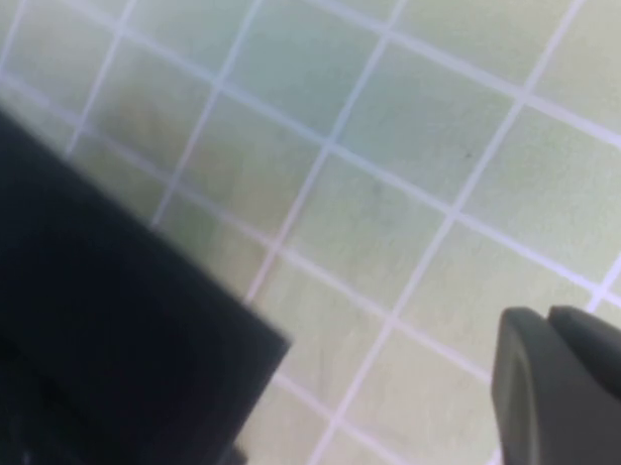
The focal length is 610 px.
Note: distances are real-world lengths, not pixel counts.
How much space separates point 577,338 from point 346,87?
134 mm

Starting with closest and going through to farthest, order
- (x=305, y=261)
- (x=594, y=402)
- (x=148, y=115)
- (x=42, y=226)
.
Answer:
(x=594, y=402)
(x=42, y=226)
(x=305, y=261)
(x=148, y=115)

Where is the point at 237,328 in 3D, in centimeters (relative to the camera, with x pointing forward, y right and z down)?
(16.8, -2.0, 2.6)

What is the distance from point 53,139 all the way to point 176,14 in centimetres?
7.4

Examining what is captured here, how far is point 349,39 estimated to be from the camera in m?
0.212

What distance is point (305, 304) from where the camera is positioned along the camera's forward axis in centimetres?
21.7

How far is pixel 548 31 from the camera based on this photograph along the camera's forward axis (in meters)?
0.191

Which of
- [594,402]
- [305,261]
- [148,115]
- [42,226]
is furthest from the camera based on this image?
[148,115]

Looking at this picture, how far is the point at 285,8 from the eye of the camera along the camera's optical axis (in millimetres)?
220

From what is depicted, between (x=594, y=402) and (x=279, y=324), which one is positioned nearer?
(x=594, y=402)

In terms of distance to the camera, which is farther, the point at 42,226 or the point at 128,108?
the point at 128,108

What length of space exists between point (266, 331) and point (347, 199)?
0.215 feet

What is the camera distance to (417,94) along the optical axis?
0.670ft

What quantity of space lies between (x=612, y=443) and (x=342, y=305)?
0.143m

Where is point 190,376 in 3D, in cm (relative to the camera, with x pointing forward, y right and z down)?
(17.7, -3.5, 4.2)

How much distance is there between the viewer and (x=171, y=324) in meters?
0.177

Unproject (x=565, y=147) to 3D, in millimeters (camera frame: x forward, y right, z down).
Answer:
(189, 78, -26)

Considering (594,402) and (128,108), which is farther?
(128,108)

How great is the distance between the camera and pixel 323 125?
0.706 feet

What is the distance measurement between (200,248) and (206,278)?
0.205ft

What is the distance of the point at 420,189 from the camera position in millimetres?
204

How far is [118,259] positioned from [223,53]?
0.090 metres

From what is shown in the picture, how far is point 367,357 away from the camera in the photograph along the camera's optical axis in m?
0.209
